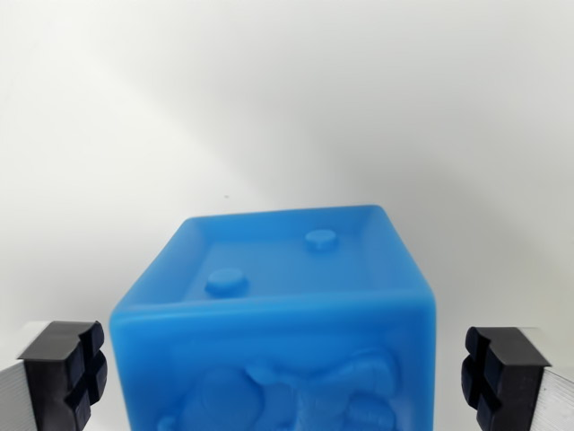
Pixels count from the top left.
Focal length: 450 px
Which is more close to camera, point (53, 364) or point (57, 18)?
point (53, 364)
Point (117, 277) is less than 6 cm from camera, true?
no
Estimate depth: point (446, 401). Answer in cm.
14.0 cm
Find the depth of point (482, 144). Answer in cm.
11.9 cm
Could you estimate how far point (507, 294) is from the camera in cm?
13.0 cm
